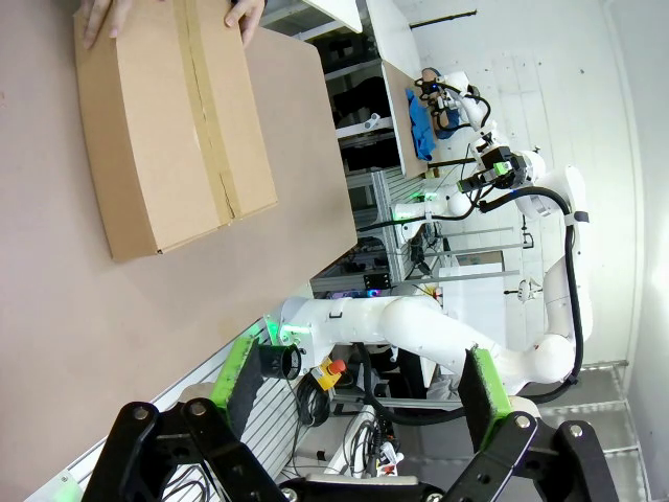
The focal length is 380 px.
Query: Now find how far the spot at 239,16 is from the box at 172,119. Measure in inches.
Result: 9.5 inches
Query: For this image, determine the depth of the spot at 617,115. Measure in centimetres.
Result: 218.0 centimetres
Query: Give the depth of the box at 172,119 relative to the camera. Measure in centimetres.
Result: 40.9 centimetres
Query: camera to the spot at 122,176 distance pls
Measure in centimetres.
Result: 37.4 centimetres
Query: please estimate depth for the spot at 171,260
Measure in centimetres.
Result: 52.3 centimetres
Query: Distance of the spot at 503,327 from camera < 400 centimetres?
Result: Yep
